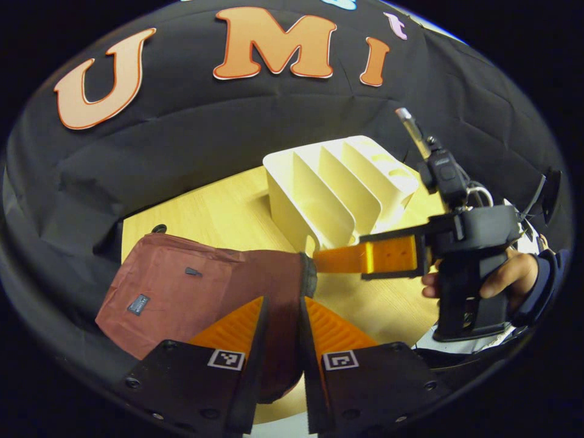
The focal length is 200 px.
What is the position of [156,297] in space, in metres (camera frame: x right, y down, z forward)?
(-0.230, 0.152, 0.247)

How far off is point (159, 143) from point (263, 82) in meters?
0.337

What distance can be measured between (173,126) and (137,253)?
0.363 metres

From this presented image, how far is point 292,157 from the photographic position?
17.52 inches

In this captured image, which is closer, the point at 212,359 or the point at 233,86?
the point at 212,359

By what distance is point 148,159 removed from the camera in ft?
1.333

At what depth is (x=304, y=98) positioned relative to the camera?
20.05 inches

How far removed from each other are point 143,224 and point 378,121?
110.1 centimetres

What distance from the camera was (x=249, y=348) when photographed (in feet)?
0.235

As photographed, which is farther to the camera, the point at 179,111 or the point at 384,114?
the point at 384,114

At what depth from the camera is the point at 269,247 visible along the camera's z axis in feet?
1.474

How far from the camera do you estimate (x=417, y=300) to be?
1.085ft

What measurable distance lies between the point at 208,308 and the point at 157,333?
105 millimetres

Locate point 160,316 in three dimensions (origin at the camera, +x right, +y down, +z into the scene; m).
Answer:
(-0.211, 0.179, 0.225)

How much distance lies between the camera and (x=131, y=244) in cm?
43.4

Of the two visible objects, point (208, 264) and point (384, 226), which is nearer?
point (208, 264)

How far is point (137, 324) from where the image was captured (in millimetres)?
196
